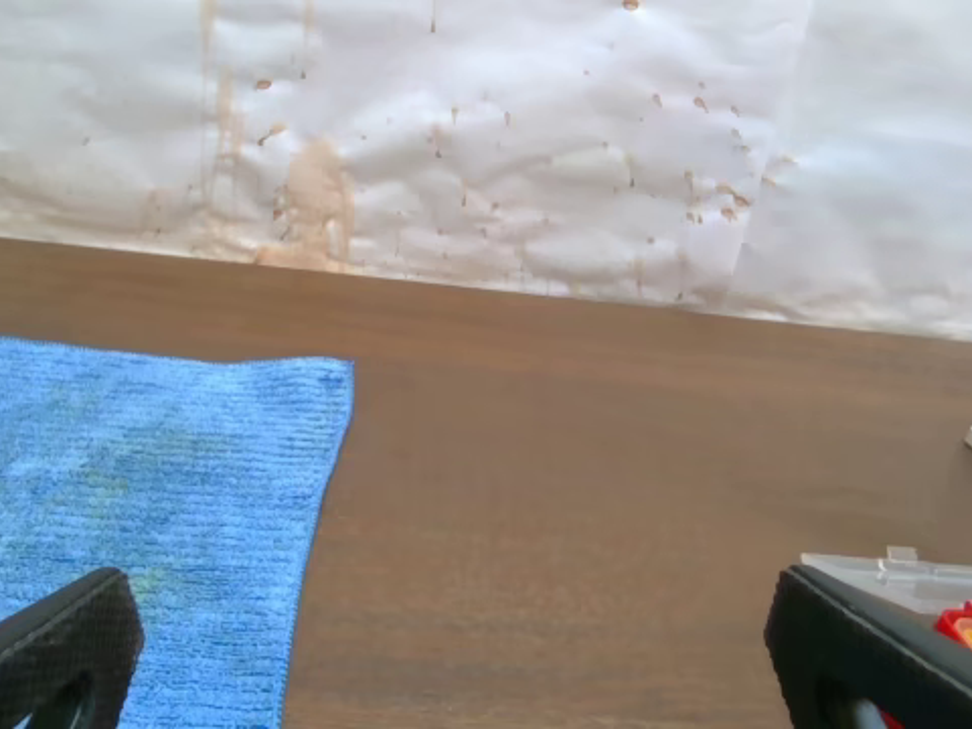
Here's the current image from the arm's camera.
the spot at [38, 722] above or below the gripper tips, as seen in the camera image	below
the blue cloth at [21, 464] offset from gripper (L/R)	0.234 m to the left
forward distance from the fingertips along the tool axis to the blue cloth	0.201 m
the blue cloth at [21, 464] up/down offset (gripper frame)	0.127 m down
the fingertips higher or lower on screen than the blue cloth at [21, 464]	lower
